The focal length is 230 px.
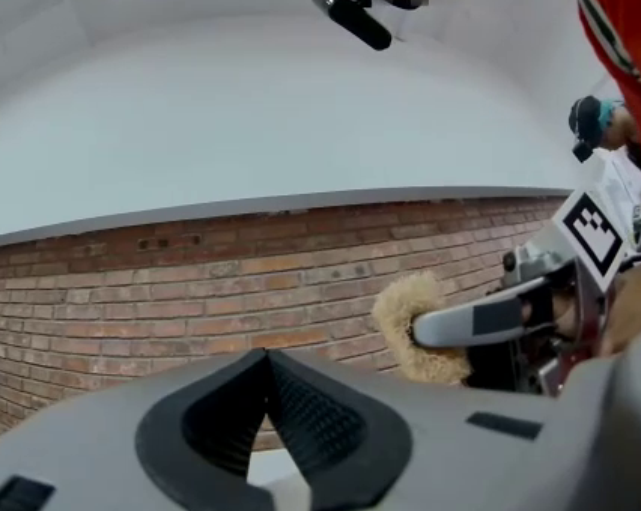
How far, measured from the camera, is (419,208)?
964 mm

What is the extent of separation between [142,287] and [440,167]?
3.980 ft

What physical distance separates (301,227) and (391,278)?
0.367 m

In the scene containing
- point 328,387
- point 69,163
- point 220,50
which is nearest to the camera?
point 328,387

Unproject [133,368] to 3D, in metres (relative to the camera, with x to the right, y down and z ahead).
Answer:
(-0.554, 0.375, 0.515)

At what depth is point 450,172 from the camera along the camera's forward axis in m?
0.899

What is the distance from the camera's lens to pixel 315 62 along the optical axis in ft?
3.274

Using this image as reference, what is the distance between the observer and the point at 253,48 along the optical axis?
952 millimetres

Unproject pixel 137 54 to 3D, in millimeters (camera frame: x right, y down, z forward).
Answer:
(-1029, -1235, 774)

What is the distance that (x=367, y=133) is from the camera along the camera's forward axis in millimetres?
857

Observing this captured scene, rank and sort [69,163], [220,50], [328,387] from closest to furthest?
[328,387]
[69,163]
[220,50]

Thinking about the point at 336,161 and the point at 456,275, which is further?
the point at 456,275

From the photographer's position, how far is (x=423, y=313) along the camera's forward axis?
0.180 meters

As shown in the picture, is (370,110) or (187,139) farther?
(370,110)

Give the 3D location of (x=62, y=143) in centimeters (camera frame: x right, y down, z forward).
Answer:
(-108.9, -48.7, 51.0)

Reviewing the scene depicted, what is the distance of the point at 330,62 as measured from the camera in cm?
103.1

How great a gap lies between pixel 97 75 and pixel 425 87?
6.430 feet

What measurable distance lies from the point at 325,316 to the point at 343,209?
0.399 metres

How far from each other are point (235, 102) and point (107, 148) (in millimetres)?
556

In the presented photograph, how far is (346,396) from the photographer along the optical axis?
7.2cm

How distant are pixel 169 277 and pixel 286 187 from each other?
1.592ft

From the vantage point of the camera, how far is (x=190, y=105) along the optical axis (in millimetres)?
712

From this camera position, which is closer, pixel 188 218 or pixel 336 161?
pixel 188 218
